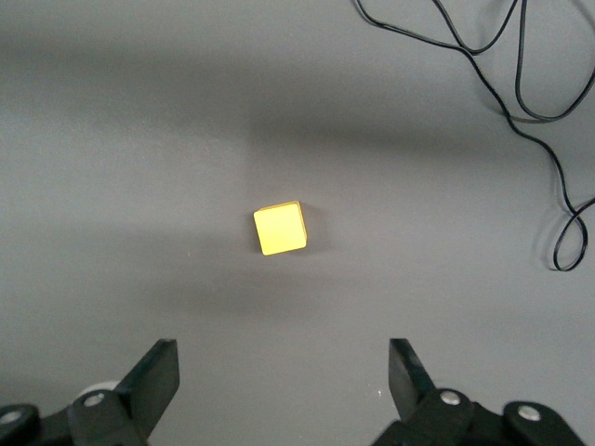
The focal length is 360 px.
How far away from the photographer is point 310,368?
1.551ft

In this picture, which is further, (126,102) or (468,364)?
(468,364)

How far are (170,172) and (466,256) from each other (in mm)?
383

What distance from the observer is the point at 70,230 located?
458mm

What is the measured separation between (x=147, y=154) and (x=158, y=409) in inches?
14.69

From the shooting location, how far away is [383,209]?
0.44m

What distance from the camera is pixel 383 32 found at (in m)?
0.42

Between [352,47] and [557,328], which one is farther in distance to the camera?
[557,328]

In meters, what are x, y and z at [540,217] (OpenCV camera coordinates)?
(0.296, -0.008, 0.439)

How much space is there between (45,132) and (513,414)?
536 millimetres

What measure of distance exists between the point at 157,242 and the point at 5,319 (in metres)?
0.24

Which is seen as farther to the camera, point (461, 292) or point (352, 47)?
point (461, 292)

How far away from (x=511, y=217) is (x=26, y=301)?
2.079 ft

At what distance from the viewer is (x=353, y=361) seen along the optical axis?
470 millimetres

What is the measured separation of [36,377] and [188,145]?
0.38m

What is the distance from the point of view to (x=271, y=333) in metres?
0.47

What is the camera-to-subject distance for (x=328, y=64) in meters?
0.42

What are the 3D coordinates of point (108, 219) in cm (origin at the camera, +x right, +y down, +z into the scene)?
(-24.3, -0.6, 45.4)

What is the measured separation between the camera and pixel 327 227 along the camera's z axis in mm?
448

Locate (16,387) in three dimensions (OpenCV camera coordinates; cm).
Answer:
(-38.8, 22.4, 48.8)

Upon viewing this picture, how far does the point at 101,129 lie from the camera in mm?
440
